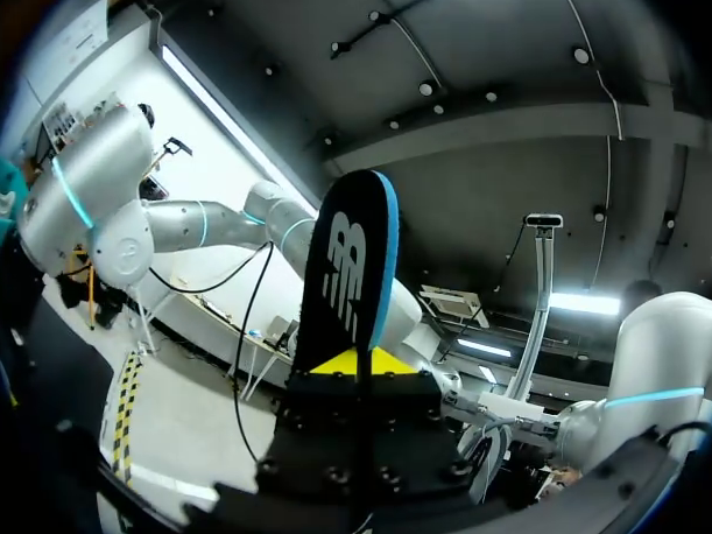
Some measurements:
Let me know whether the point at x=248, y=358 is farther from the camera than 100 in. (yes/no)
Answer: yes
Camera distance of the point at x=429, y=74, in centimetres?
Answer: 158 cm
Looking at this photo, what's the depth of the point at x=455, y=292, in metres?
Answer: 3.34 m
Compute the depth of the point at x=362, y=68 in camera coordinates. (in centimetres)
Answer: 183 cm
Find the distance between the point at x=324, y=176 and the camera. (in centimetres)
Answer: 322 cm
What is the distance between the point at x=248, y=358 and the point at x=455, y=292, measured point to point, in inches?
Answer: 121 in
